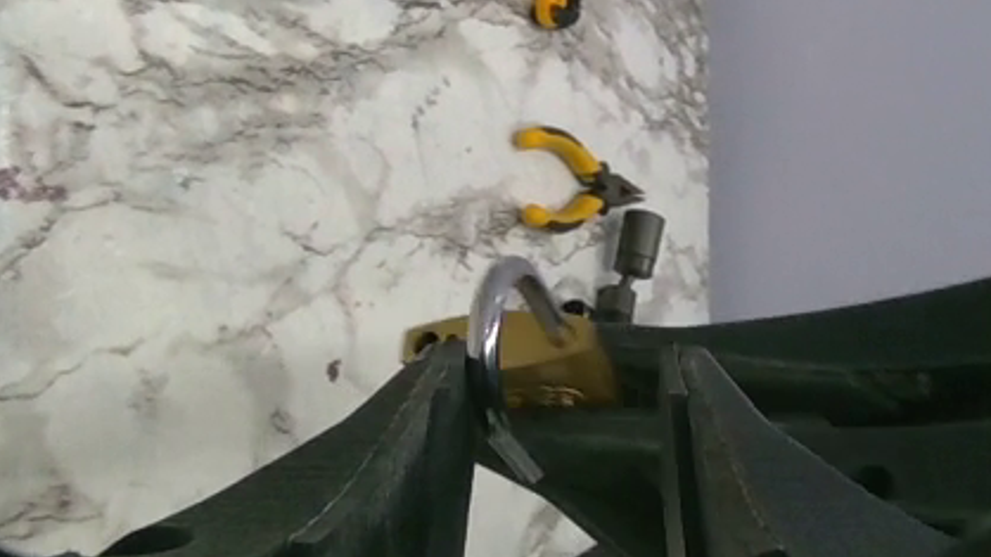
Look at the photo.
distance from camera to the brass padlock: 17.9 cm
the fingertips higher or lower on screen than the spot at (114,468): higher
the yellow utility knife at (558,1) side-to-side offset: left by 2.2 cm
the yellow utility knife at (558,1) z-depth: 52.7 cm
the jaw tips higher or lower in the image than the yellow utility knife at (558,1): lower
